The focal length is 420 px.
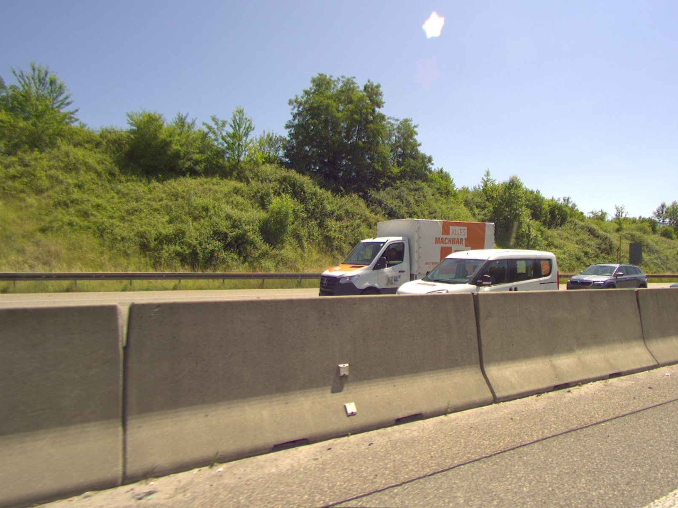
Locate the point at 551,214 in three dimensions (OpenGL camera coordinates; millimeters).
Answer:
(25104, 4455, -48536)

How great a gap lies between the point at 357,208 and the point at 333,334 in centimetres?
2931

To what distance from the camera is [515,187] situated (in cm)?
3937

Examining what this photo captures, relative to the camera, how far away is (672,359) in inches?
251

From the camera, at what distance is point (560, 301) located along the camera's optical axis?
5.45 m

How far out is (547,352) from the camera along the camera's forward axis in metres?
5.19

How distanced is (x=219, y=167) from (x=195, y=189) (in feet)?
22.0

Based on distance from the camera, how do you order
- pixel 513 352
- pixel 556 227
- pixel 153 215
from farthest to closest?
pixel 556 227
pixel 153 215
pixel 513 352

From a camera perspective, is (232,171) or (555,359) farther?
(232,171)

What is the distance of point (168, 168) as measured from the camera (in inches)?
1251

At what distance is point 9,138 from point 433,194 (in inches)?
1243

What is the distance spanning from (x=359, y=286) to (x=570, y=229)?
138 feet

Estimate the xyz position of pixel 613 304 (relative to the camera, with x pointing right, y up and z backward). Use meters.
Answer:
(4.09, -0.72, -6.06)

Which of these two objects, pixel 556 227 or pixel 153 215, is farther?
pixel 556 227

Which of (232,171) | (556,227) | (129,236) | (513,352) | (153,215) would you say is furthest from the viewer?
(556,227)

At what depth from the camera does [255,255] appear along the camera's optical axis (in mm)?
25187

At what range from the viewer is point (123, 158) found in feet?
102

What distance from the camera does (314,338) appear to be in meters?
3.70

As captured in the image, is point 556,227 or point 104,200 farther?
point 556,227

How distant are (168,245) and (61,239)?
5.11m

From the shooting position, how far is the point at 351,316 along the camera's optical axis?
3906 millimetres

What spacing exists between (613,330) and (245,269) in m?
20.2

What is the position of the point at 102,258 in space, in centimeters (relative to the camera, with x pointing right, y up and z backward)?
(-1190, -19, -2146)
